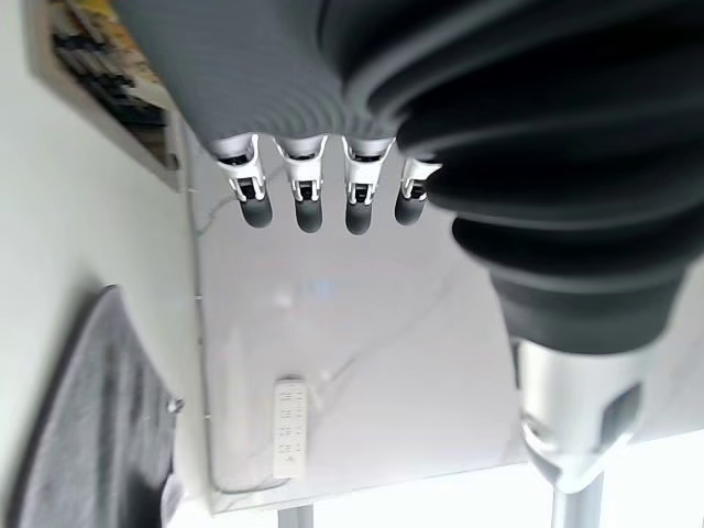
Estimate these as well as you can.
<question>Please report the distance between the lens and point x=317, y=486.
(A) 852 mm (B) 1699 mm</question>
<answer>(A) 852 mm</answer>
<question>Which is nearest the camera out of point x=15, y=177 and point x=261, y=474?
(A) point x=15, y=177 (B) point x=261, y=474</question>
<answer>(A) point x=15, y=177</answer>
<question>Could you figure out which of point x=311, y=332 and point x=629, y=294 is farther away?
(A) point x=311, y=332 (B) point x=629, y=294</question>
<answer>(A) point x=311, y=332</answer>
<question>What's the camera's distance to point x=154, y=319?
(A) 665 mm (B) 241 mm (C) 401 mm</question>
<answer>(C) 401 mm</answer>
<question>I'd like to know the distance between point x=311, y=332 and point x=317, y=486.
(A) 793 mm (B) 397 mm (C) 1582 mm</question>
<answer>(B) 397 mm</answer>
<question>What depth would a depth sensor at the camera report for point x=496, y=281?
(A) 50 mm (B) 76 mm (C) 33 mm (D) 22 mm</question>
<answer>(B) 76 mm</answer>
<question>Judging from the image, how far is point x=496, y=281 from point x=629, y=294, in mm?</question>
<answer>24 mm</answer>
